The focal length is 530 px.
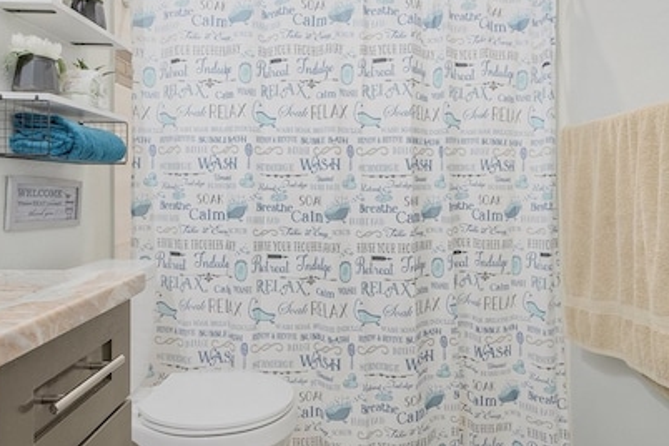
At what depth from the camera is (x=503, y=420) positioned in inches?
79.4

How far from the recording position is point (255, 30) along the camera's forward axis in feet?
6.16

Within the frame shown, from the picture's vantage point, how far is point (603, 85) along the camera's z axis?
1.60m

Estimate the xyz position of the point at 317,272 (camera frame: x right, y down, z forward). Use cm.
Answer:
(-6, 17, 193)

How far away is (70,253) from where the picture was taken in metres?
1.71

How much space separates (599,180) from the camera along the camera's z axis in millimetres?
1491

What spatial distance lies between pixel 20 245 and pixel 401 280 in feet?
3.85

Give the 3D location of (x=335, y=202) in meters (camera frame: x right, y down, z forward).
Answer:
(0.00, -0.08, 1.91)

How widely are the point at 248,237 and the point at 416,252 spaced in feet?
2.00

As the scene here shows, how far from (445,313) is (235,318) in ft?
2.49

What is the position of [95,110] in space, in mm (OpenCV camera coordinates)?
(-660, -314, 1463)

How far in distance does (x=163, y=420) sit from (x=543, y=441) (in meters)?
1.35

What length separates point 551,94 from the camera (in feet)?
6.22

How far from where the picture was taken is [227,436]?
1418mm

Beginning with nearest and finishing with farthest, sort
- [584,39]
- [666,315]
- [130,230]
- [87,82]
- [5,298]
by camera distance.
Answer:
[5,298] → [666,315] → [87,82] → [584,39] → [130,230]

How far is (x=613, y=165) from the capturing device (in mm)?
1436

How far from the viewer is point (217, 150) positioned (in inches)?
74.8

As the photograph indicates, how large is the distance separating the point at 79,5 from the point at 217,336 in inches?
46.0

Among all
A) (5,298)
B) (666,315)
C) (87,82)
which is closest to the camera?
(5,298)

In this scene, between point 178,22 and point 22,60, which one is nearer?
point 22,60

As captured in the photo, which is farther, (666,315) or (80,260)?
(80,260)

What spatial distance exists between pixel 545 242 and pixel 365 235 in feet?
2.18
